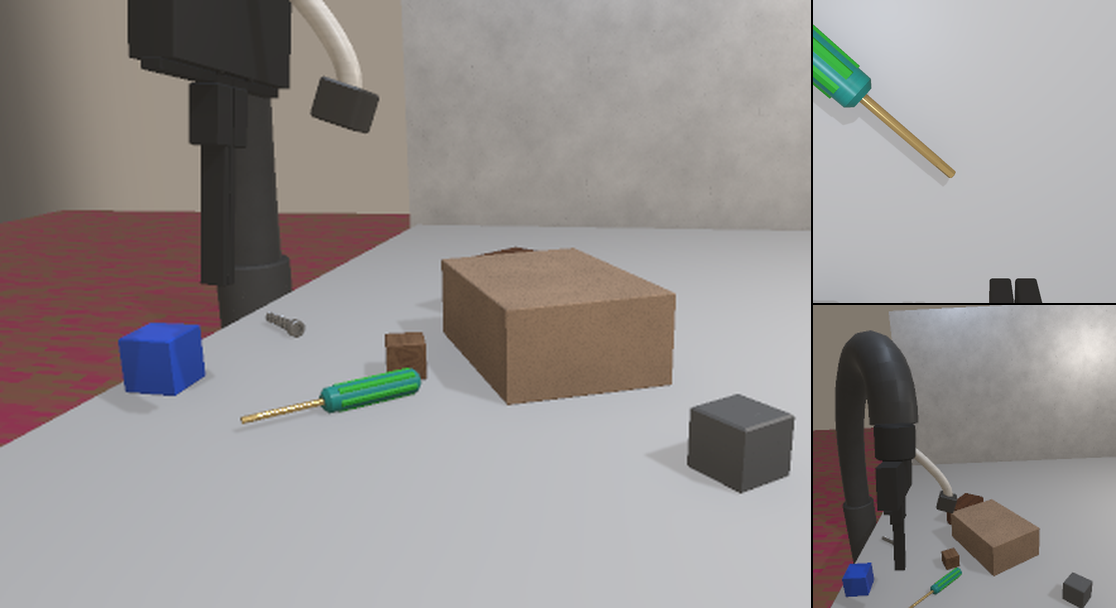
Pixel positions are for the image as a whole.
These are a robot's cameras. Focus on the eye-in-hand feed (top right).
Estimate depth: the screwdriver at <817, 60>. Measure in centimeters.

16.3 cm

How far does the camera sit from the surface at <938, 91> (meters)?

0.190 m

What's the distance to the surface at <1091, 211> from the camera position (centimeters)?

22.1 cm

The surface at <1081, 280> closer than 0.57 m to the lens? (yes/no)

Yes

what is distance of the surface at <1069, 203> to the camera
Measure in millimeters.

218 mm

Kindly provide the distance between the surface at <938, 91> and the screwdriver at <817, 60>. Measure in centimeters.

5.5 cm

